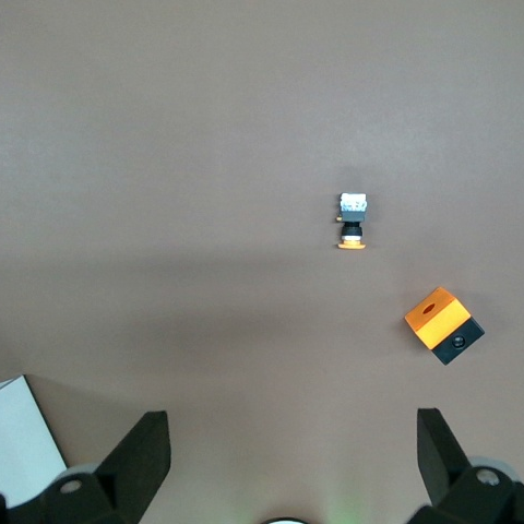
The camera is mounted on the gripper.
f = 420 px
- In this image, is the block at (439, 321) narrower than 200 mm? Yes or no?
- Yes
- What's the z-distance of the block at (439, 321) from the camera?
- 562 mm
